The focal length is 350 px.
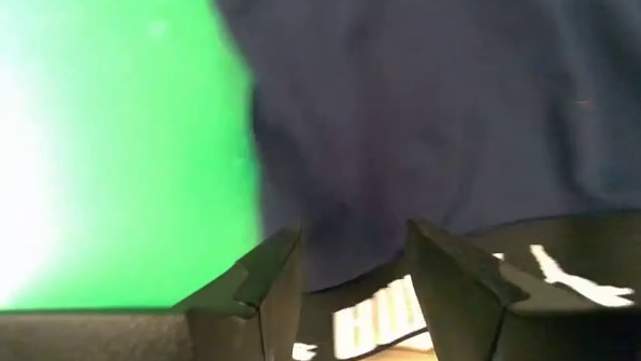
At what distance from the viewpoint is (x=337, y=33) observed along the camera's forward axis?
0.436 ft

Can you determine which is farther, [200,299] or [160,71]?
[160,71]

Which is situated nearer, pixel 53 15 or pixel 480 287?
pixel 480 287

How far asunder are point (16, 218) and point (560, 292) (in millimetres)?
184

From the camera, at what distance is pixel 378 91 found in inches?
5.39

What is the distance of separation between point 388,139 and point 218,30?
7.7 centimetres

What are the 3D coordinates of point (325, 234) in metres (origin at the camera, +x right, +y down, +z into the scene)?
(0.002, 0.022, 0.144)

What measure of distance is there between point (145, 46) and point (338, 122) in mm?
78

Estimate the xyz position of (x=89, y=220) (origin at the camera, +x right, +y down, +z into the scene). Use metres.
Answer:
(-0.095, 0.016, 0.142)

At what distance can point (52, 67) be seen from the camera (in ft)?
0.420

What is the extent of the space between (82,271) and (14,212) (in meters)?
0.035

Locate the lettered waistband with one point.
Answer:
(353, 310)

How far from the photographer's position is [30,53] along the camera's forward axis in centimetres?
12.7

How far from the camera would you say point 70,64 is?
0.128m

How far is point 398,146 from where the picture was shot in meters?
0.140

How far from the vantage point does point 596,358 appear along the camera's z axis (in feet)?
0.134

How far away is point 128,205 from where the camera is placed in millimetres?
142
